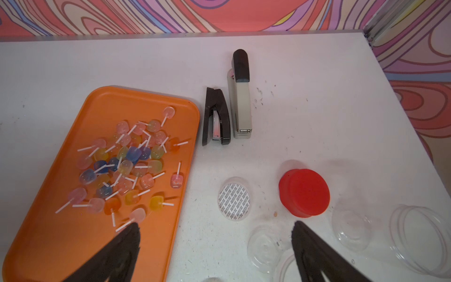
After the red lid and the white liner trade places, the white liner ends up on which side of where it started in the image, right or left?
Answer:
right
If this shot were printed on clear film and looked at from the front, would the white liner appear on the right or left of the red lid?
Answer:
left
If the image were cropped to keep only x >= width / 2, would the part of the orange tray at pixel (48, 219) be cut out?
Answer:
yes
